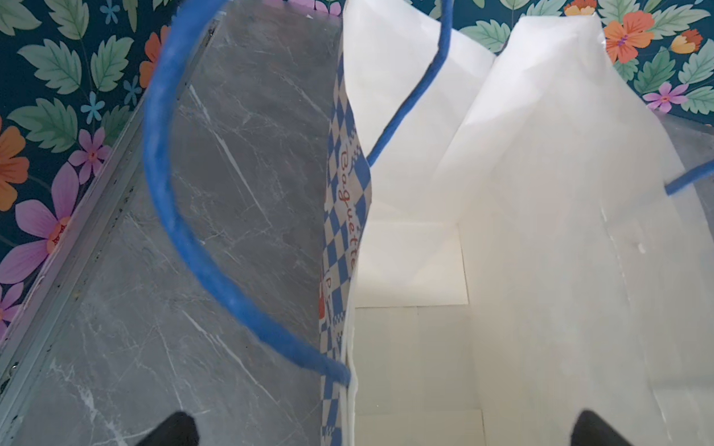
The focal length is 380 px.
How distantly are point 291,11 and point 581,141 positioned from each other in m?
0.472

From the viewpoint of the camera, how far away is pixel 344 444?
0.459ft

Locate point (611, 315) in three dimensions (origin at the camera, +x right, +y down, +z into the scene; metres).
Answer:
(0.139, 0.047, 0.197)

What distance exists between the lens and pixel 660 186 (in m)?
0.165

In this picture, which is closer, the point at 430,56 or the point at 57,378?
the point at 430,56

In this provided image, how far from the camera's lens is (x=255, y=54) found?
515 millimetres

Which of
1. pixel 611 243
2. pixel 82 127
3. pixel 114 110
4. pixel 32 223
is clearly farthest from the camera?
pixel 114 110

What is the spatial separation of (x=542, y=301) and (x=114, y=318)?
374mm

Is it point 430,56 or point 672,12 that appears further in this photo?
point 672,12

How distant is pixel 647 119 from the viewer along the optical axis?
169 millimetres

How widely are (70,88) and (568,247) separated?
479 millimetres

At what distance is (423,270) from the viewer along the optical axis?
0.422 meters

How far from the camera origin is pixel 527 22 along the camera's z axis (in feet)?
0.612

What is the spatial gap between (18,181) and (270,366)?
28.2 cm

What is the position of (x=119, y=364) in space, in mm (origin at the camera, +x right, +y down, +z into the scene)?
(-209, 118, 361)

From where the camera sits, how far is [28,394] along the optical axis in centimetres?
35.4

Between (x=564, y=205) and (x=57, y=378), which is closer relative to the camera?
(x=564, y=205)

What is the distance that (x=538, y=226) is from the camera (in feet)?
0.869

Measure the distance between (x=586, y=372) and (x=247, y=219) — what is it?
0.339 m

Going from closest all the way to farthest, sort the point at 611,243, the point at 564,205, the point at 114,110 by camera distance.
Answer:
1. the point at 611,243
2. the point at 564,205
3. the point at 114,110

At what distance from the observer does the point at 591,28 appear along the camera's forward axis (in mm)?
183

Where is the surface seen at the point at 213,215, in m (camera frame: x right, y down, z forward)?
(-0.152, -0.008, 0.424)

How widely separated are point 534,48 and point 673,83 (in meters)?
0.522
